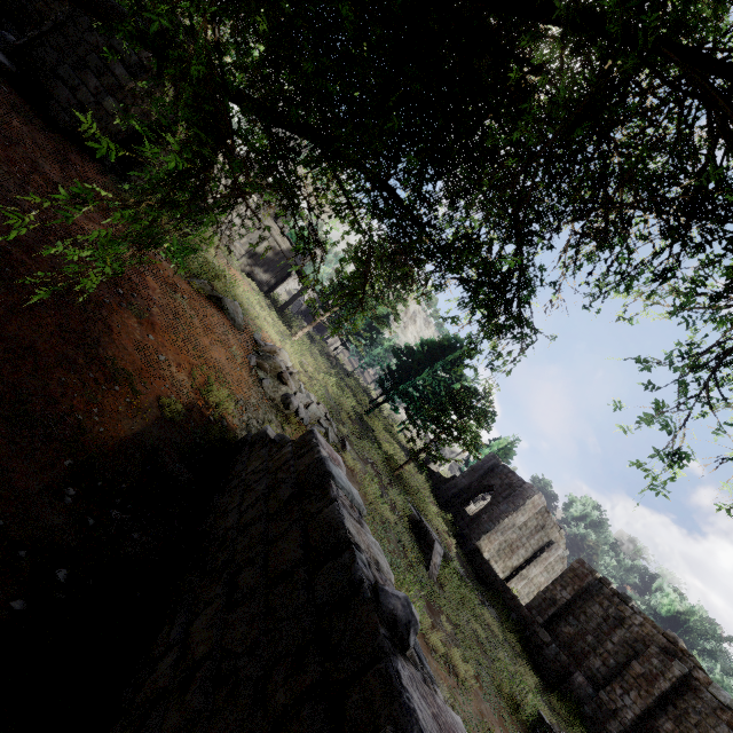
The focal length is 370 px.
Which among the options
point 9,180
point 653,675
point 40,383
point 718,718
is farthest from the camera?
point 653,675

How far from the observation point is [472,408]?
20.6 m

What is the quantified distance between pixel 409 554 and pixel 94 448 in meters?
12.1

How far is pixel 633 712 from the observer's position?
15164 mm

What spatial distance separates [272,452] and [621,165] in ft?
18.9

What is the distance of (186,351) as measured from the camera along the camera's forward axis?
848cm

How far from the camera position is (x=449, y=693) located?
8938mm

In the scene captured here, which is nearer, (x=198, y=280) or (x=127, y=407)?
(x=127, y=407)

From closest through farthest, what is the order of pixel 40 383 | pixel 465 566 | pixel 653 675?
pixel 40 383 → pixel 653 675 → pixel 465 566

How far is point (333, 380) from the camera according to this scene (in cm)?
2458

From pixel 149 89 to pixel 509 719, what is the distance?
71.2ft

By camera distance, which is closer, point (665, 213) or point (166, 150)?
point (665, 213)

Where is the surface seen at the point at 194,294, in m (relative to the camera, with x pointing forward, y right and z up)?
(11.28, -5.31, 2.20)

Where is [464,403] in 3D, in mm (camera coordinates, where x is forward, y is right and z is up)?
(20828, 5565, -2115)

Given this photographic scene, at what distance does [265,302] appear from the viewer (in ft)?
78.1

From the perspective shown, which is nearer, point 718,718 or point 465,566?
point 718,718

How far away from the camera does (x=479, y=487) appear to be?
2934 centimetres

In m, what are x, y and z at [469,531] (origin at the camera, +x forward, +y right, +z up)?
(26.25, 7.34, -11.85)

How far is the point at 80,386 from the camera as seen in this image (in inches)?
209

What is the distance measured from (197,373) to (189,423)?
4.41ft

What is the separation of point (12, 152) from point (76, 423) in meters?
7.28

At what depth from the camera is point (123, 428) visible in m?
5.59

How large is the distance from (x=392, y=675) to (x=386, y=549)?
10948 mm
